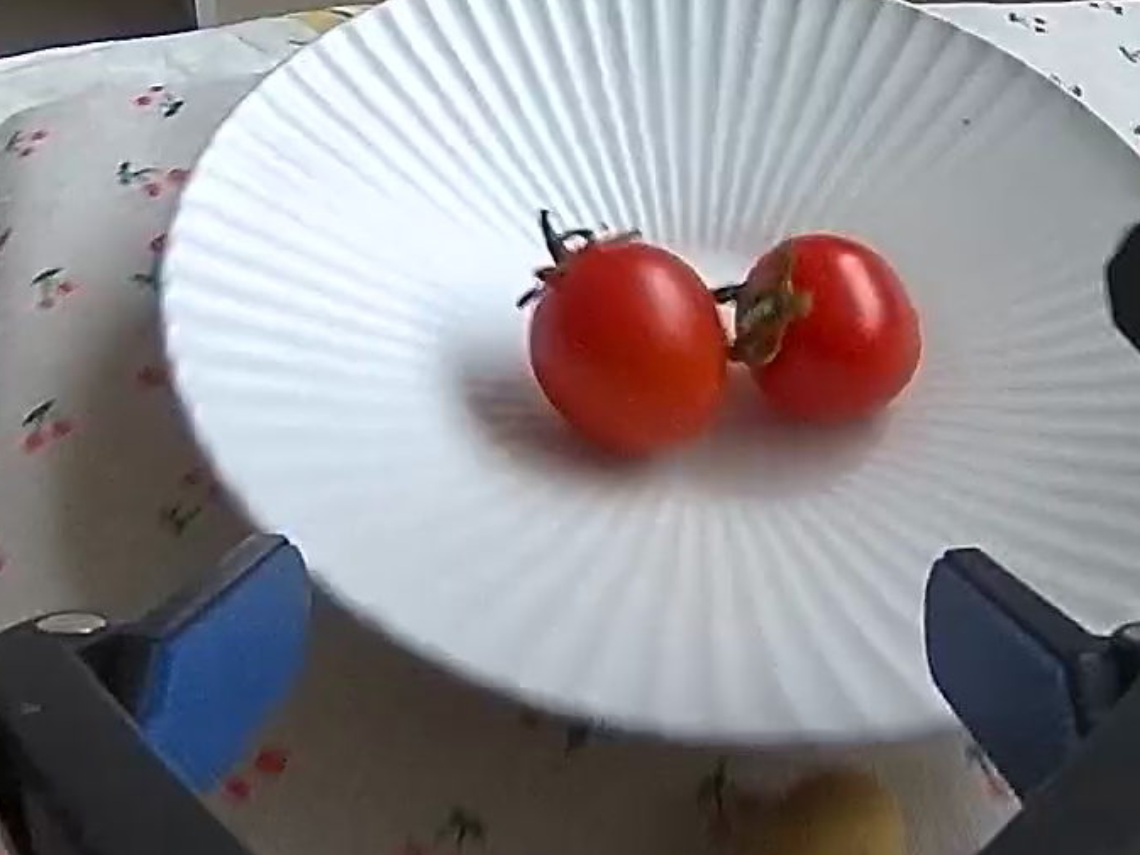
Is a right pan the correct fix for the red tomato near (820,327) being off-centre?
yes
Suppose you stand behind the camera facing the same way. Which shoulder, right or left, is the red tomato near (820,327) farther from?
left
